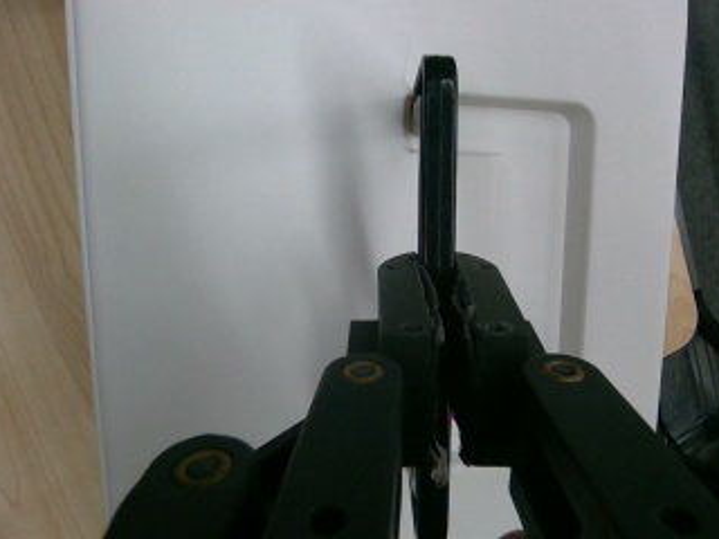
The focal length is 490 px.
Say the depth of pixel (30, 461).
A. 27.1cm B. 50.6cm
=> A
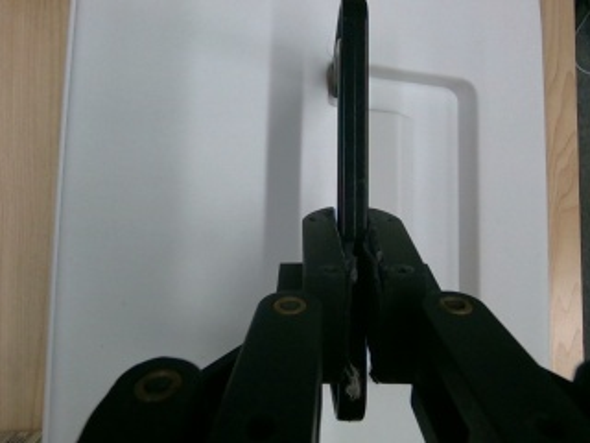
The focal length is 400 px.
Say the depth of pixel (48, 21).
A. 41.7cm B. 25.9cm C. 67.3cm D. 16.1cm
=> B
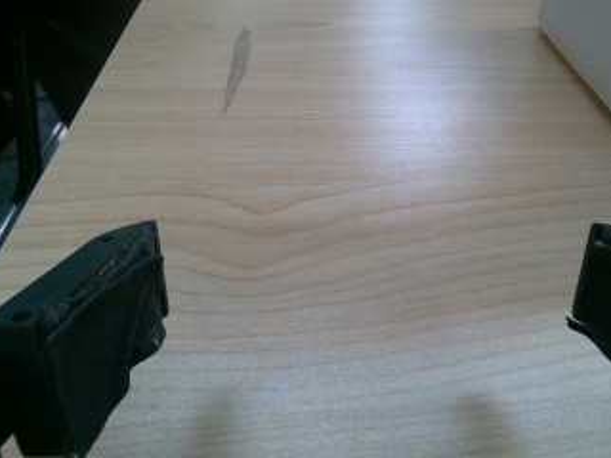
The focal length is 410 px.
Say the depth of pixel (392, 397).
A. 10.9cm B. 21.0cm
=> A
